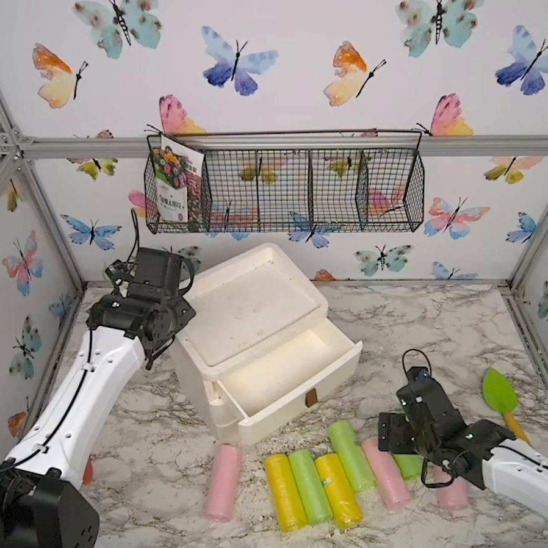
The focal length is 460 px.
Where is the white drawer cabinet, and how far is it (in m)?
(259, 337), 0.812 m
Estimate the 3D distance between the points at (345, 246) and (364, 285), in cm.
12.1
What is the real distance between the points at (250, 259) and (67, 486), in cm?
57.7
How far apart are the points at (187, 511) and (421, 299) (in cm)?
77.1
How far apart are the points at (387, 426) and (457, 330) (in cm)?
45.4
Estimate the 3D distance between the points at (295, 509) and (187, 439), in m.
0.270
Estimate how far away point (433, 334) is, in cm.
113.2
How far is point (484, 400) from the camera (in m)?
1.010
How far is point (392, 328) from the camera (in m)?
1.142
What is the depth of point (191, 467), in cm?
91.4
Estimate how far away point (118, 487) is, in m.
0.890
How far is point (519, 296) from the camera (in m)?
1.268
